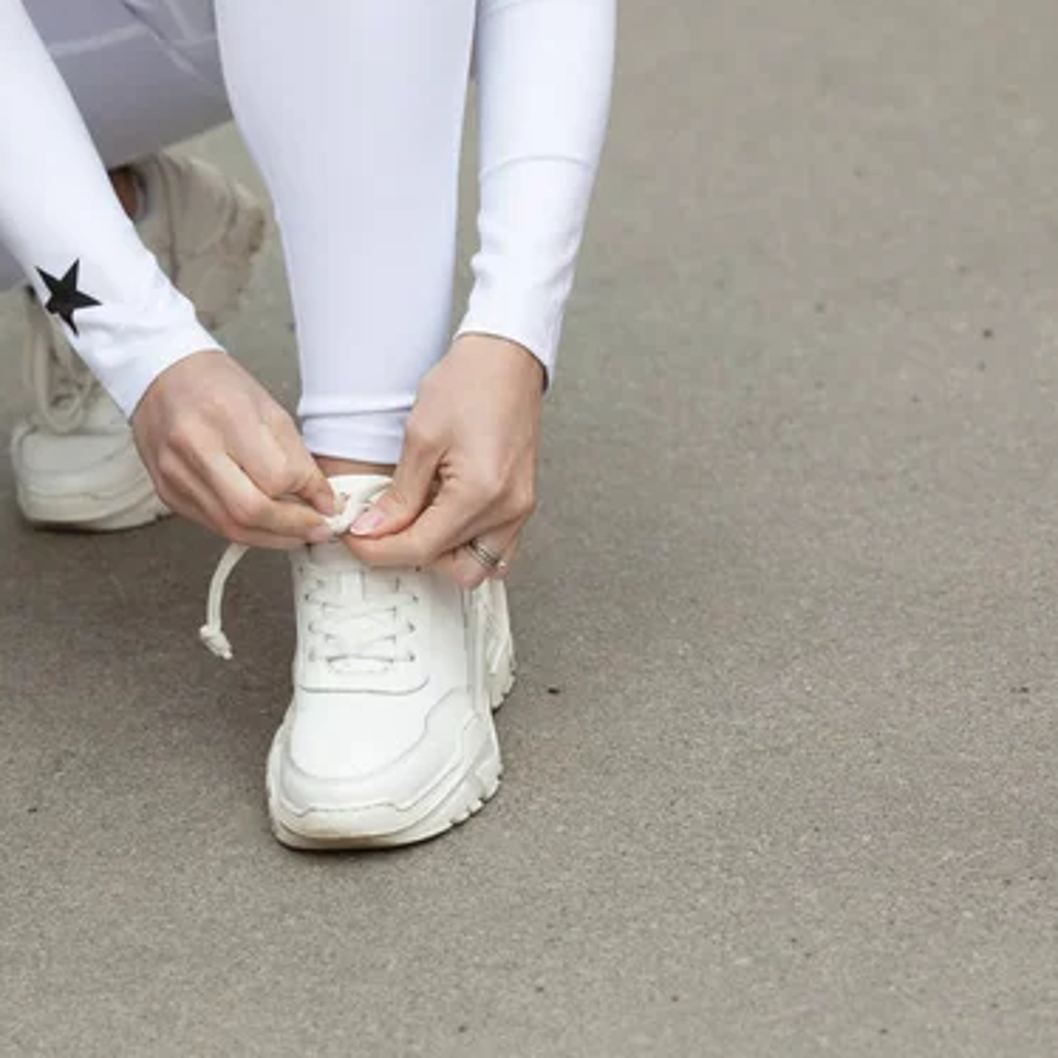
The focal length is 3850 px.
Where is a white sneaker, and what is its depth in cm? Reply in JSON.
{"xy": [69, 397], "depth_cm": 213.2}
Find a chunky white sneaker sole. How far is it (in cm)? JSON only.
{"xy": [420, 807], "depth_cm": 180.2}
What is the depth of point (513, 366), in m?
1.78
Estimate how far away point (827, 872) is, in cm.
175.5
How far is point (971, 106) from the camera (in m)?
2.62
